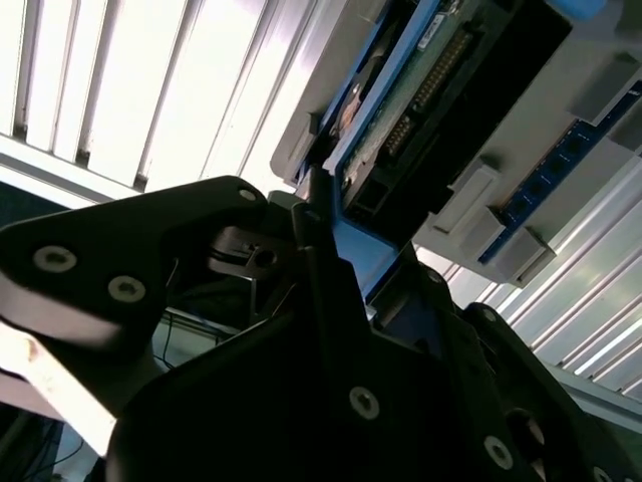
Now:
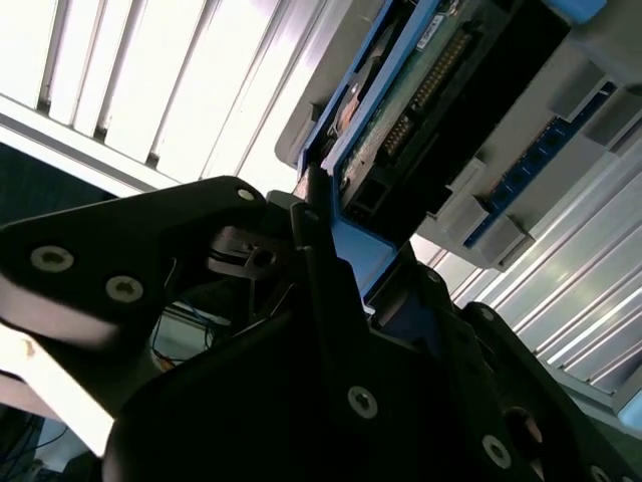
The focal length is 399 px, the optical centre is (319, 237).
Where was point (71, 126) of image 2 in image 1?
[51, 151]
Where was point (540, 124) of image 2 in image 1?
[559, 128]
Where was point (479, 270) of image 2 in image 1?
[494, 285]
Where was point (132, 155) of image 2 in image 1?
[118, 178]
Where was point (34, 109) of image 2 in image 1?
[10, 136]
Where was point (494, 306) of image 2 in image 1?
[512, 320]
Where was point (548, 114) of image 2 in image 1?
[568, 118]
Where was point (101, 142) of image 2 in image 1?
[84, 167]
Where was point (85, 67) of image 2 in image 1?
[61, 87]
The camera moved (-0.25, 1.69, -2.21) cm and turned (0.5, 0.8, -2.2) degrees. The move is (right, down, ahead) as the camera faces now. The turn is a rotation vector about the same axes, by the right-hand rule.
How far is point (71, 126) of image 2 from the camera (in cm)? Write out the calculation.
Match in image 1: (51, 151)
Lens distortion: small
With the camera's turn undone = (51, 151) rotated by (-0.5, -0.8, 2.2) degrees = (47, 143)
Parallax in x = 47 - 71 = -24 px
Pixels from centre = 47 - 319 = -272 px
Depth = (focal length × move right - pixels from centre × move ahead) / parallax = (399 × (-0.25) - (-272) × (-2.21)) / (-24) = (-99.75 - 601.12) / (-24) = -700.87 / (-24) = 29.2 cm
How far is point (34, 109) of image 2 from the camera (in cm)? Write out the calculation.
Match in image 1: (10, 136)
Lens distortion: small
With the camera's turn undone = (10, 136) rotated by (-0.5, -0.8, 2.2) degrees = (6, 127)
Parallax in x = 6 - 34 = -28 px
Pixels from centre = 6 - 319 = -313 px
Depth = (focal length × move right - pixels from centre × move ahead) / parallax = (399 × (-0.25) - (-313) × (-2.21)) / (-28) = (-99.75 - 691.73) / (-28) = -791.48 / (-28) = 28.3 cm
